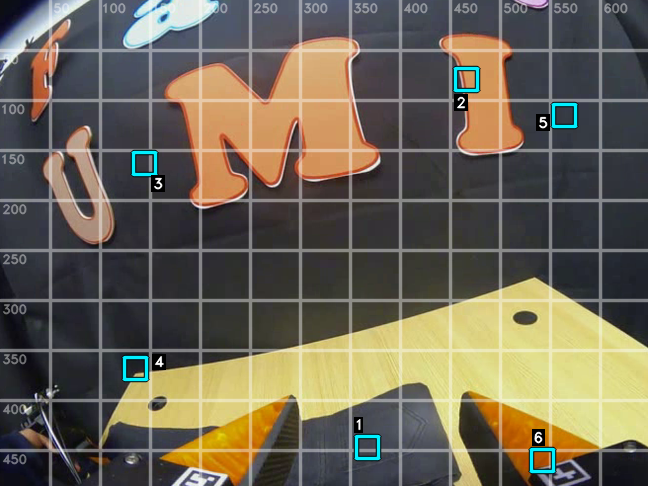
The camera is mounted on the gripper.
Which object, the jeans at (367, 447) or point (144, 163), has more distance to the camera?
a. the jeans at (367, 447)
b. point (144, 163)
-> b
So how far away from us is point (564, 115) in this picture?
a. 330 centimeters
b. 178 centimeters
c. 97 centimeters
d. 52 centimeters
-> d
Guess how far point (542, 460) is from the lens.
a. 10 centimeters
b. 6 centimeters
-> b
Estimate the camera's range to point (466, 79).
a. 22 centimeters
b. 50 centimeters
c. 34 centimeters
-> b
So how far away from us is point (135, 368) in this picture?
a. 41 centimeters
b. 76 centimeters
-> b
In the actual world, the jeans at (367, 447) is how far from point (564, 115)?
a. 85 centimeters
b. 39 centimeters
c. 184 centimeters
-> a
